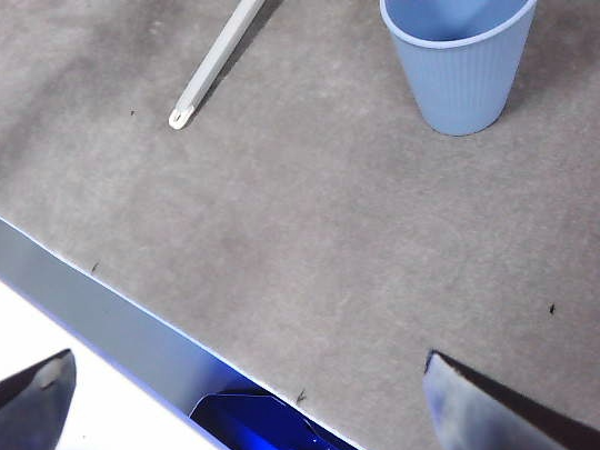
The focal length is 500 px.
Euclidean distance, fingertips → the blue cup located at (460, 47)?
I'd put it at 211 millimeters.
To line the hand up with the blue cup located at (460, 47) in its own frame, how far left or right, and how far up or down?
Go 106 millimeters to the right and 83 millimeters up.
